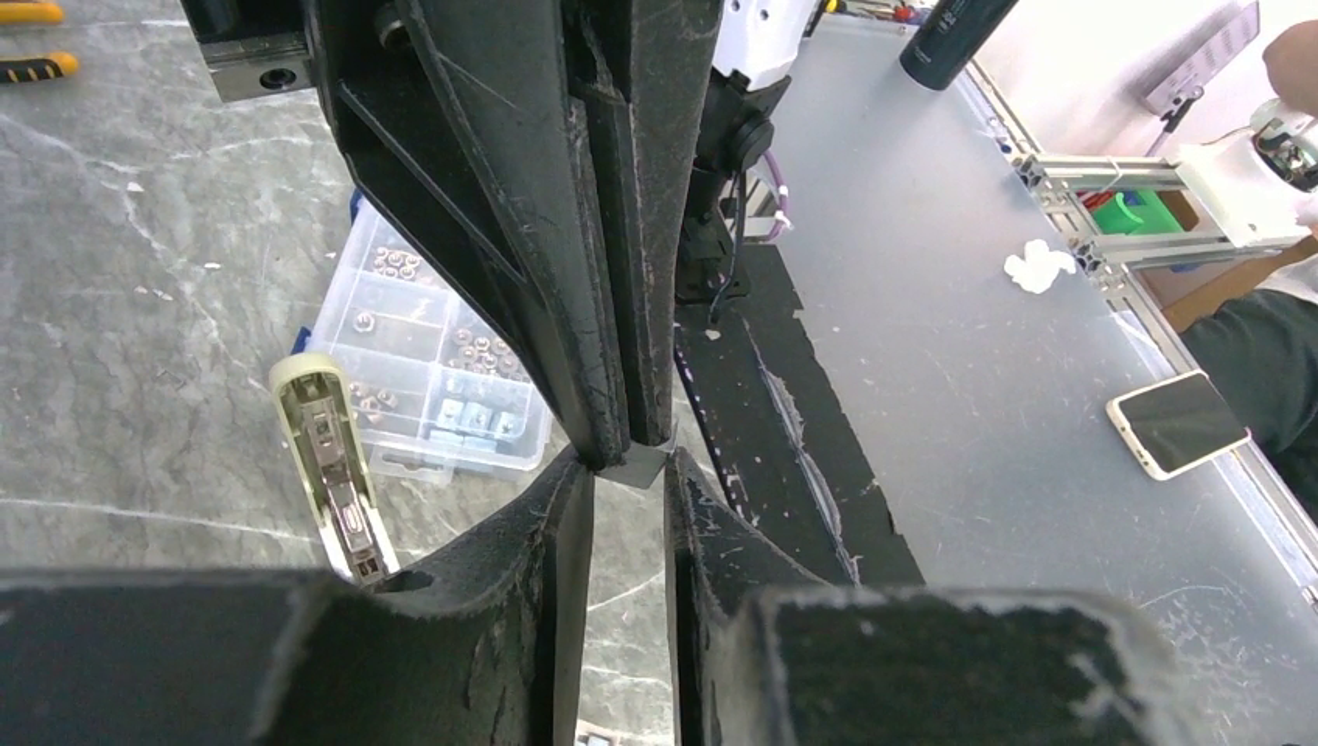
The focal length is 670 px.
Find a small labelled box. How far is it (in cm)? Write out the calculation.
Location: (451, 411)
Edges: (328, 293), (504, 474)
Size in the image = √((504 − 328)² + (474 − 293)²) = 252 px
True size ≈ 14.4 cm
Depth = focal length × true size ÷ size in the image = 670 × 14.4 ÷ 252 = 38.3 cm
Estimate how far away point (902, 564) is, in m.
0.46
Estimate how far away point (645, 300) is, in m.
0.11
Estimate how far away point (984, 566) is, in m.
0.48
